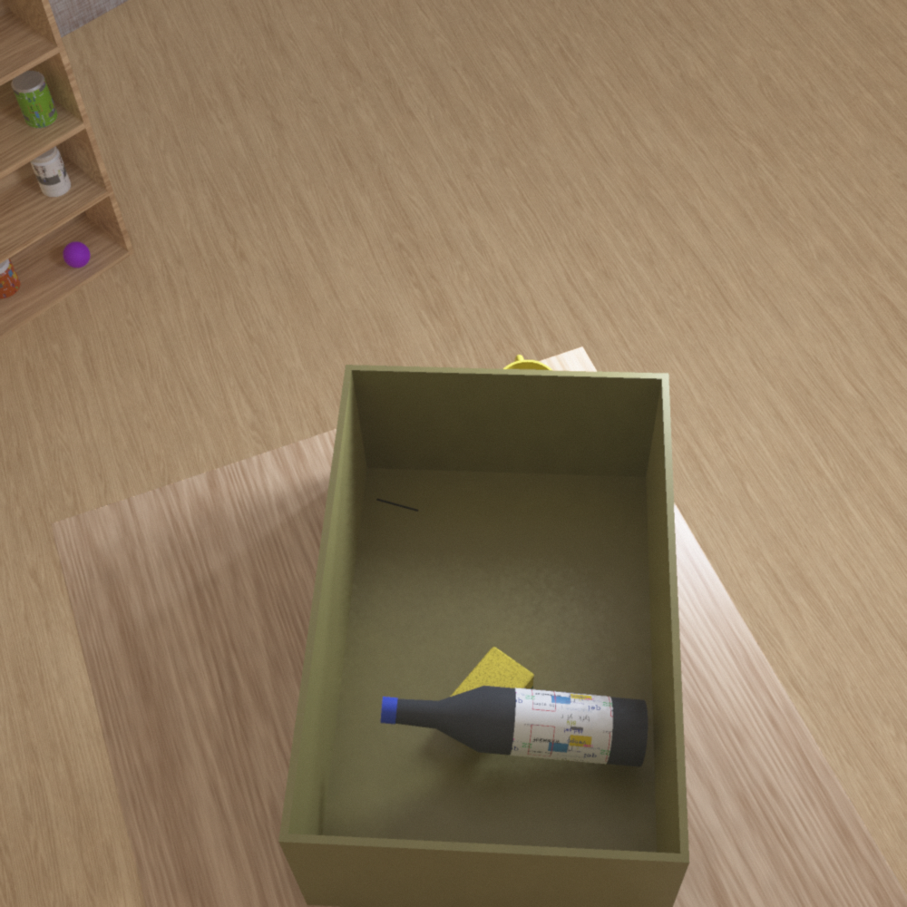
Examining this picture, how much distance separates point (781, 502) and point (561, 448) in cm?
126.2

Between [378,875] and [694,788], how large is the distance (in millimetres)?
400

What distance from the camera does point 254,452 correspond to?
2.949m

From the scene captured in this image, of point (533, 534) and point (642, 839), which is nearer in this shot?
point (642, 839)

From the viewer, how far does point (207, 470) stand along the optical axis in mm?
2924

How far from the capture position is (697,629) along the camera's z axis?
1.618m

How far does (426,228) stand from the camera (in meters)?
3.339

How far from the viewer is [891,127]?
3.498m

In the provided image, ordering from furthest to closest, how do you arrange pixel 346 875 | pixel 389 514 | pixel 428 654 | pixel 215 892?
pixel 389 514 → pixel 428 654 → pixel 215 892 → pixel 346 875

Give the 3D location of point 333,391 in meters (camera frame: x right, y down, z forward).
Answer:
(-0.285, -0.147, 3.042)

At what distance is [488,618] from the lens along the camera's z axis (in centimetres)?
163.4

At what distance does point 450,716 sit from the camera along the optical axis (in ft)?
4.770

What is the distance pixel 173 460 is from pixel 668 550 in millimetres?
1752

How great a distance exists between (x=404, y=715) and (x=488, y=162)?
2290 mm

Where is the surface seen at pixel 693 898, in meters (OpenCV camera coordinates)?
(0.267, 0.496, 1.429)

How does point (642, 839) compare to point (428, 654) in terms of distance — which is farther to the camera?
point (428, 654)

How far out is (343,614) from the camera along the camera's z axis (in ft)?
5.221
